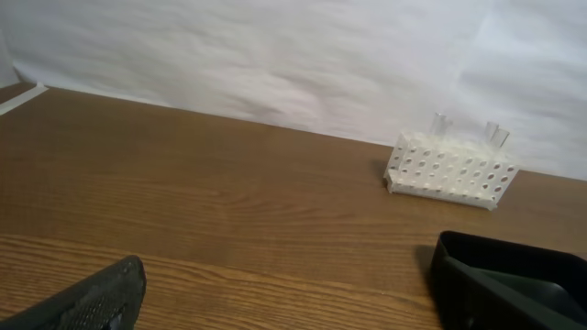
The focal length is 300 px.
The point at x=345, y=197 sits 17.8 in from the camera.
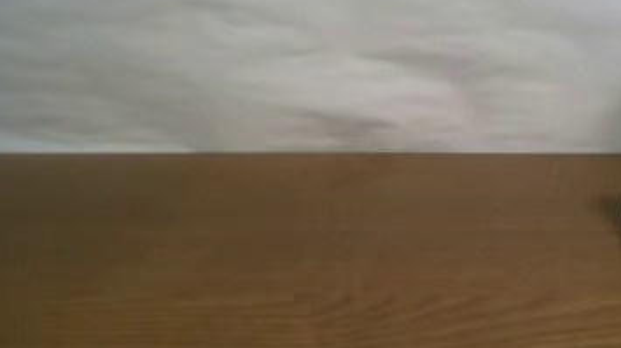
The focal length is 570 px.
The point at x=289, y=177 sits 23.9 in from the camera.
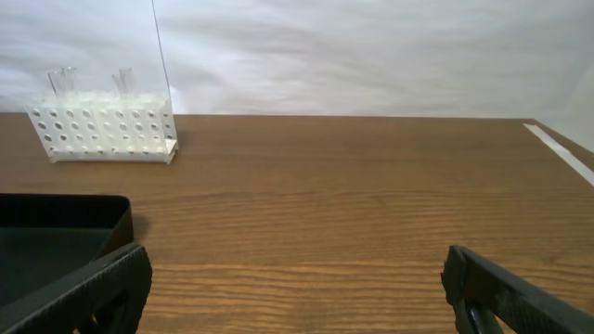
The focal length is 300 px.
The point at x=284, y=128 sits 22.6 in from the camera.
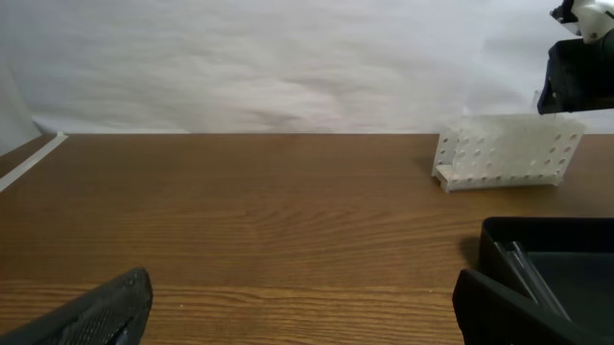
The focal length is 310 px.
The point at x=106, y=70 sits 23.9 in from the camera.
